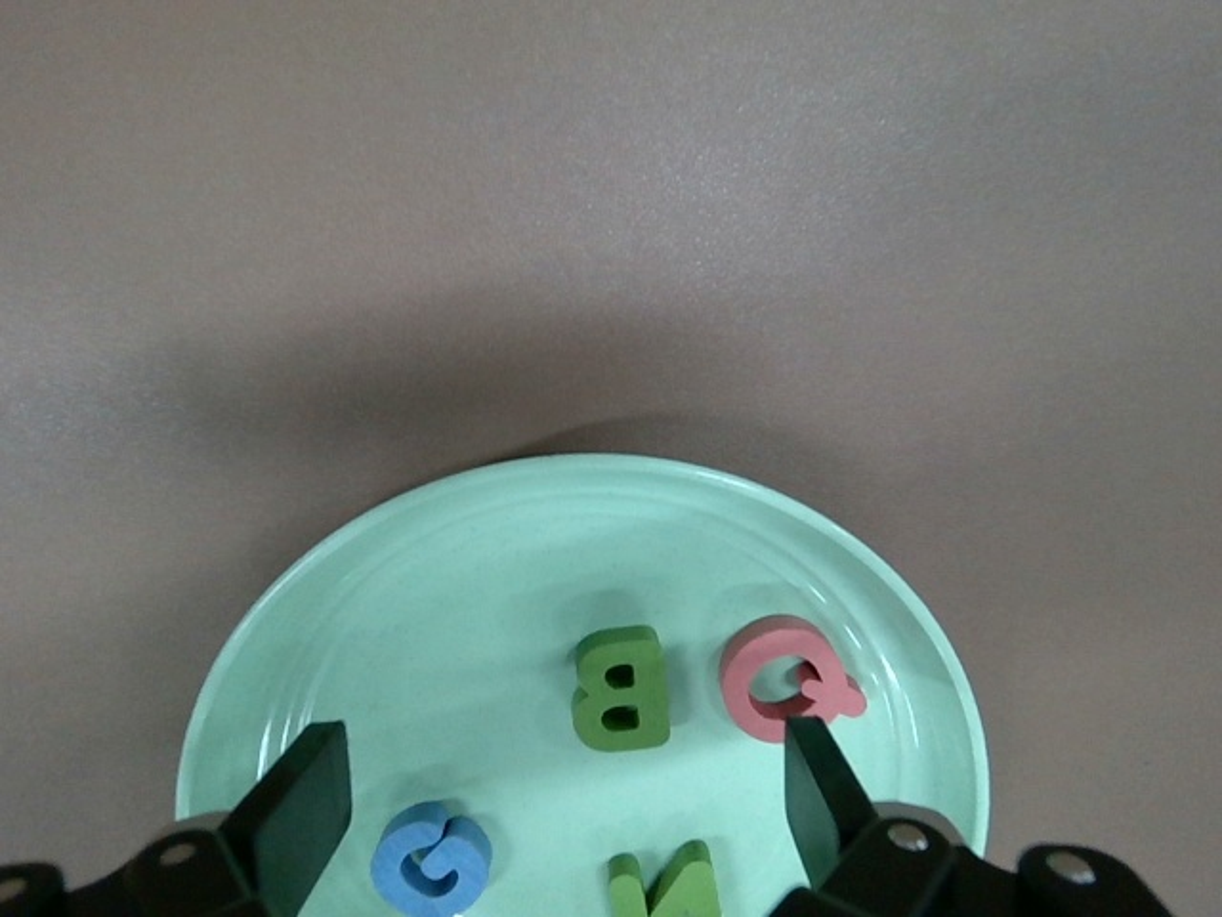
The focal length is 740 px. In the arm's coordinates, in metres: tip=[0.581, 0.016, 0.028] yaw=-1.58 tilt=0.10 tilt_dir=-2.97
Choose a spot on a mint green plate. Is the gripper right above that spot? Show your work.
Mint green plate: pixel (426, 629)
Going straight down, the gripper lands at: (570, 671)
Gap right in the image: about -0.036 m
Gap up in the image: about 0.011 m
Image right, in the arm's axes = (cos(yaw), sin(yaw)) = (cos(-1.58), sin(-1.58)) = (-0.009, -1.000)
Image up, in the arm's axes = (-sin(yaw), cos(yaw)) = (1.000, -0.009)
Move = gap right * image right + gap up * image up = -0.036 * (-0.009, -1.000) + 0.011 * (1.000, -0.009) = (0.011, 0.036) m
Target = tip + move = (0.581, 0.016) + (0.011, 0.036) = (0.592, 0.052) m
Distance to move = sqrt(0.011^2 + 0.036^2) = 0.038 m
Lined up (within 0.02 m)? 0.038 >= 0.02, so no
